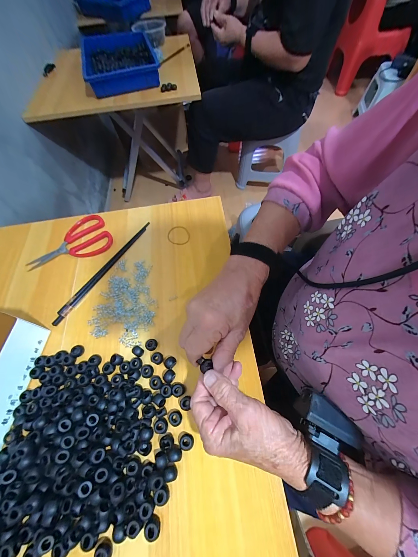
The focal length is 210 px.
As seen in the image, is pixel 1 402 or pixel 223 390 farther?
pixel 1 402

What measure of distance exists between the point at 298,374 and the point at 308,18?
1.013 meters

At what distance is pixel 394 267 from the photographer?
0.584 feet

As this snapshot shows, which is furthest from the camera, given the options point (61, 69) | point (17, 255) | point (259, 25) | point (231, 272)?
point (61, 69)

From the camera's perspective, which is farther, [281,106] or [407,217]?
[281,106]

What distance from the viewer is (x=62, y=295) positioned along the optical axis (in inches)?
15.25

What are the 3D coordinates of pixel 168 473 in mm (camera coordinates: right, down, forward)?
(-48, 232, 241)

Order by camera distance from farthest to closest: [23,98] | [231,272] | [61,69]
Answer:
[61,69], [23,98], [231,272]

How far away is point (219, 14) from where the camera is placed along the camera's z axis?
747mm

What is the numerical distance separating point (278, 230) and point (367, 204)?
9.7cm

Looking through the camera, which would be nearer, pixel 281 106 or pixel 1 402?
pixel 1 402

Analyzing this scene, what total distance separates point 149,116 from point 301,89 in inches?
30.04

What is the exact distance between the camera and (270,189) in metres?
0.306

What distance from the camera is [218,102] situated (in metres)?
0.904

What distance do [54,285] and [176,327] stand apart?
0.814 ft

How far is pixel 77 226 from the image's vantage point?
46.1 cm

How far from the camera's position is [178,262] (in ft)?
1.356

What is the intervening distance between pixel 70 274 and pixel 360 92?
8.271 ft

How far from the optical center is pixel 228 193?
4.041 ft

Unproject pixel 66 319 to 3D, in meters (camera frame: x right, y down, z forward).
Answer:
(-0.240, 0.072, 0.366)

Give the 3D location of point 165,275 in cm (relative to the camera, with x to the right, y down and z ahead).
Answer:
(-7.9, -0.2, 39.5)

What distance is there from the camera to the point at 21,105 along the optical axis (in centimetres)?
79.0

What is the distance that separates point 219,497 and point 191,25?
205.3 centimetres
